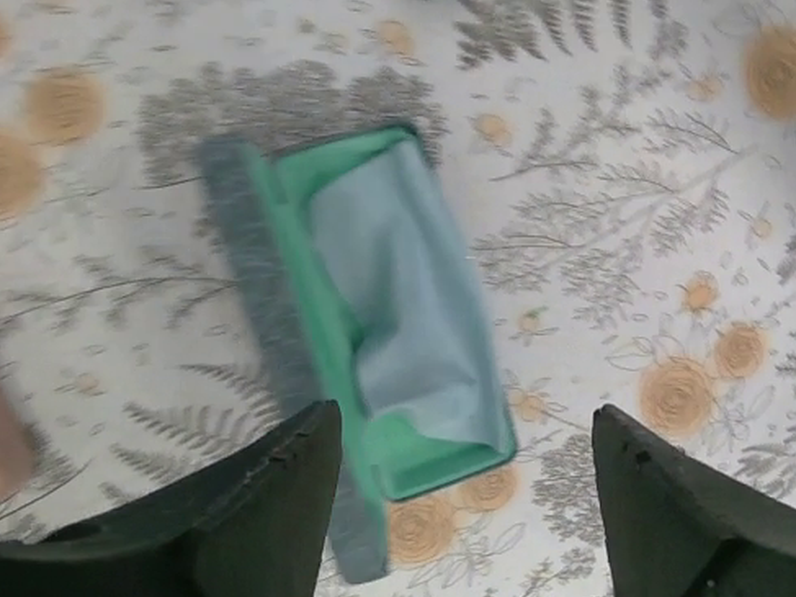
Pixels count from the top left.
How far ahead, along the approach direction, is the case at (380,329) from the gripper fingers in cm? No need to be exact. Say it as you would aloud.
ten centimetres
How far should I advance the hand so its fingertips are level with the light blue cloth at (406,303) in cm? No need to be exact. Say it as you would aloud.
twelve centimetres
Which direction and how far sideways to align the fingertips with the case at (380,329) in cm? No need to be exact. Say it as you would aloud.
four centimetres left
